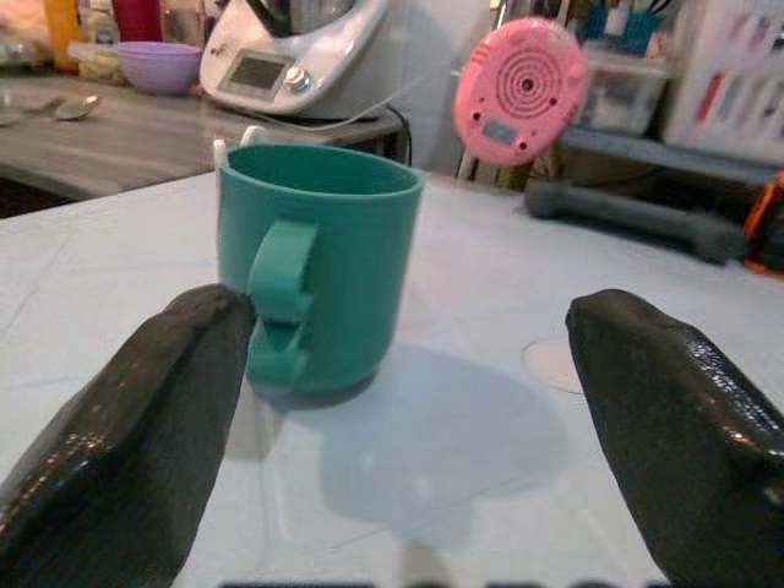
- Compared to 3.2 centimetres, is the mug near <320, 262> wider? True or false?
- true
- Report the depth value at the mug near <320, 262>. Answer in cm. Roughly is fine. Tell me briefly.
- From the lens, the mug near <320, 262> is about 17 centimetres away.
